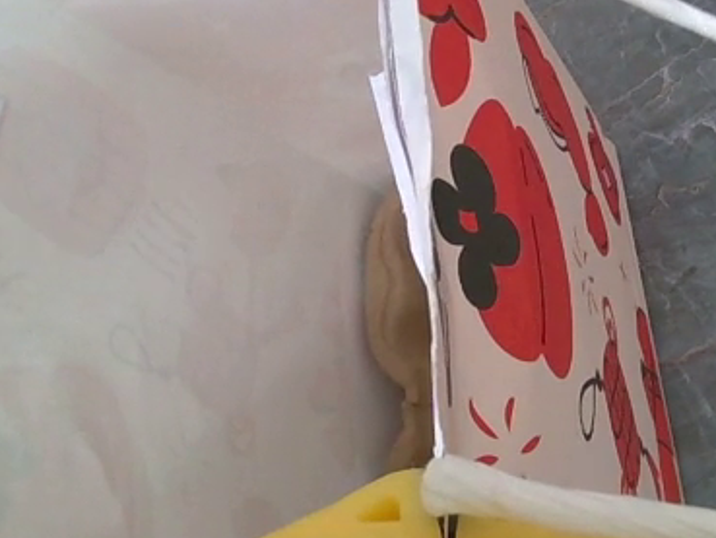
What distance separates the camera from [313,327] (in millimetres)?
309

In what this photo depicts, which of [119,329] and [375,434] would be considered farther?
[375,434]

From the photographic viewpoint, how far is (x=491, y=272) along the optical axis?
115mm

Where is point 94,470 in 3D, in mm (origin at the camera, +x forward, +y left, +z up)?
(228, 73, -57)

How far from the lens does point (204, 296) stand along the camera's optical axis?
0.27 meters

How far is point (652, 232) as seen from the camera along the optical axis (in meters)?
0.32

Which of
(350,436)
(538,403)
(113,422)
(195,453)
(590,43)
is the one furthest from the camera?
(590,43)

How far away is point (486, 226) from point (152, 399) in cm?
16.1

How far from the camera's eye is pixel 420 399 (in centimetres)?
32.8

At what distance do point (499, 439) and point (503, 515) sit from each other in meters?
0.03

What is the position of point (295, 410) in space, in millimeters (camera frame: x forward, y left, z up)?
(295, 23, -53)

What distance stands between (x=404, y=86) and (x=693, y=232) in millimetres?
245

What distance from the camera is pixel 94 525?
22.4cm

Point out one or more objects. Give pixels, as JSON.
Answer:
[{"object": "white cord handle", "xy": [660, 525]}]

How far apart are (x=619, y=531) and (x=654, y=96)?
301mm

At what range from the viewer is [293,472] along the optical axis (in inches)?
11.34

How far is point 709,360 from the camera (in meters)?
0.30
